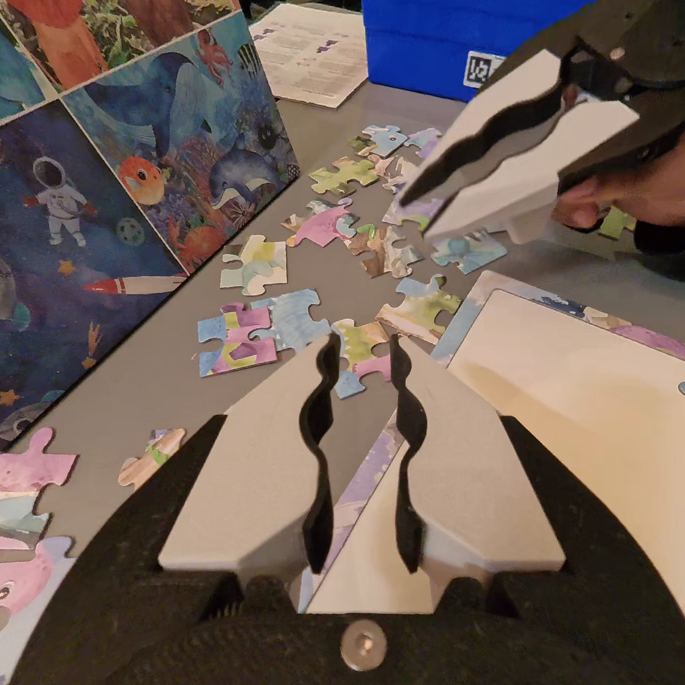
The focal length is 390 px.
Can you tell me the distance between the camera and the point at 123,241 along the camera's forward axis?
0.829ft

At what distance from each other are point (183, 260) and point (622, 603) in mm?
293

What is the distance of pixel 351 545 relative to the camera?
0.173 m

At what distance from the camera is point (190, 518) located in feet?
0.228

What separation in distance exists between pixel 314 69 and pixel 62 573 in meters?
0.553

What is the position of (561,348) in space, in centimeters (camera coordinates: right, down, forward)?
(14.1, 0.6, 23.8)

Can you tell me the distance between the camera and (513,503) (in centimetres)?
6.8

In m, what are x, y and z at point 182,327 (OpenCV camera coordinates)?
(-0.103, -0.007, 0.264)

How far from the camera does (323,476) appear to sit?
0.254ft

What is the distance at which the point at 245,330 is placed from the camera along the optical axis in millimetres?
258

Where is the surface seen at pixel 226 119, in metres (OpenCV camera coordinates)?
(-0.080, -0.155, 0.301)

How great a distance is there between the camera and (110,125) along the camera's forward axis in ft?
0.792

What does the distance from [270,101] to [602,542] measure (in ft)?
1.189

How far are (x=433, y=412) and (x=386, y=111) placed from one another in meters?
0.439

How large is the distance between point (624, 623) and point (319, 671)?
4.4 centimetres

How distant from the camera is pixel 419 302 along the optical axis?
269 mm

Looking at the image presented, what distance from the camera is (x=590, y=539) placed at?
61 mm
